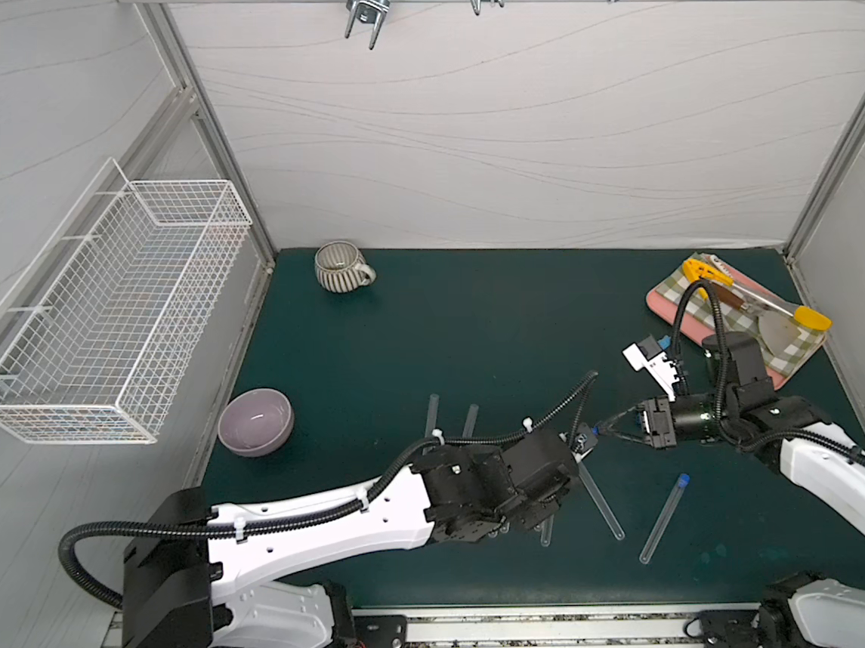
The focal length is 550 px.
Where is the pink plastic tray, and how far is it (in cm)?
(754, 282), 116.8 cm
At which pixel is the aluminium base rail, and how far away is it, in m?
(407, 644), 0.754 m
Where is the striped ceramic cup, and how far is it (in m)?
(341, 269), 1.105 m
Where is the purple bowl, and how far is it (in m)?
(258, 422), 0.938 m
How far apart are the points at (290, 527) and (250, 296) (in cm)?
87.4
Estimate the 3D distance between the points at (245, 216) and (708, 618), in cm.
87.4
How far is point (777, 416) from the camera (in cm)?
61.4
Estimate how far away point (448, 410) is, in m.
0.98
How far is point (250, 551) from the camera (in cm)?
43.1
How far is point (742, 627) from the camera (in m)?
0.76
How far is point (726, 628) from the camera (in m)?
0.76
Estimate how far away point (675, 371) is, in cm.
73.5
